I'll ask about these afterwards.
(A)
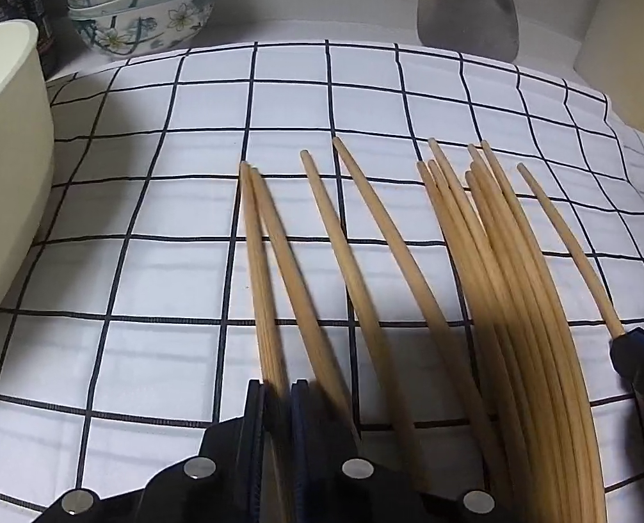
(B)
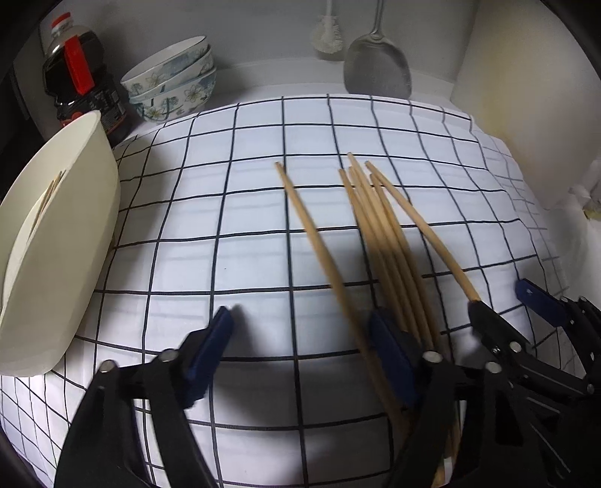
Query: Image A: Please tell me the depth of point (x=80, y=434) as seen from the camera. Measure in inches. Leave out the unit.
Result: 4.3
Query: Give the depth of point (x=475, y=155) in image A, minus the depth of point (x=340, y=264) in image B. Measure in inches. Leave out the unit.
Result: 2.9
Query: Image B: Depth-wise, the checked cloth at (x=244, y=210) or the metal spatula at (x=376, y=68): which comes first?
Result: checked cloth
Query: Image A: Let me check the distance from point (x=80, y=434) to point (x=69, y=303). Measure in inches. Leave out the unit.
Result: 2.2
